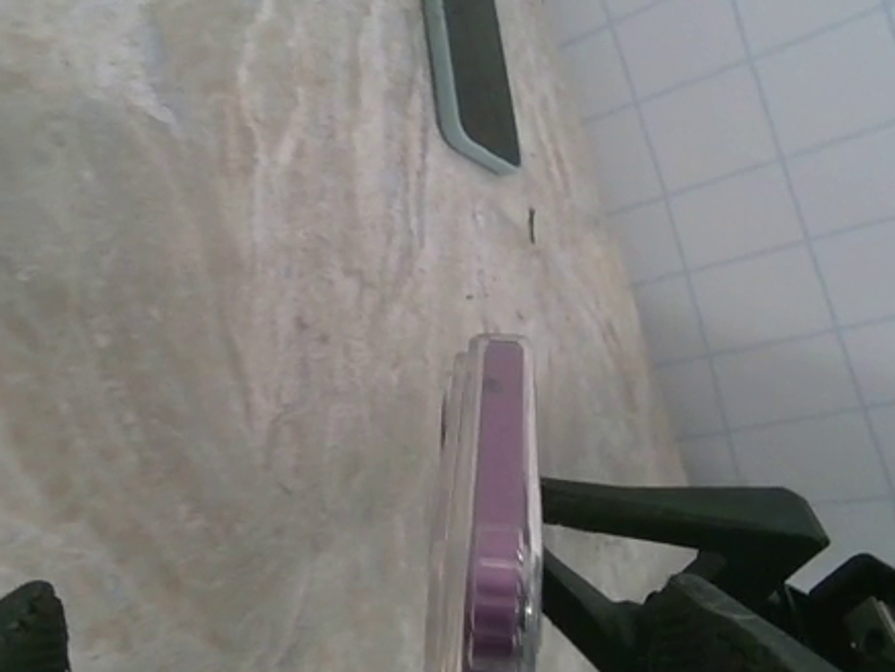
Does aligning the hand with the phone near (x=470, y=82) involve moving right? Yes or no?
yes

What's the approach distance from the fingertips to the phone near (x=470, y=82)? I need it in millimeters. Just the number.
396

